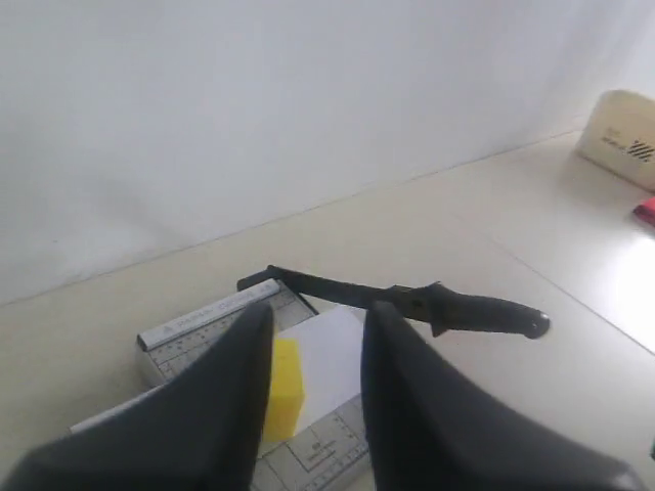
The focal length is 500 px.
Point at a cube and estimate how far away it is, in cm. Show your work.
Position in the image: (285, 398)
Edge pixels: (280, 441), (293, 339)
Apparent size = √((293 - 280)² + (441 - 339)²) = 103 px
Actual size ≈ 8.7 cm
Distance = focal length · actual size / apparent size = 500 · 8.7 / 103 = 42.2 cm
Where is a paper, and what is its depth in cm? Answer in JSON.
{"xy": [330, 353], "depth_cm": 53.2}
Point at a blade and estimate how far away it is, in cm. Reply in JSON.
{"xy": [409, 300], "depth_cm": 46.1}
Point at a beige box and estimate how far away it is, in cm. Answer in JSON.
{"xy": [619, 138], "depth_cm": 112.4}
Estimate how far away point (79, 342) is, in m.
0.532
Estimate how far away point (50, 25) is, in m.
0.411
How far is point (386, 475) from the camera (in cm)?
9.5
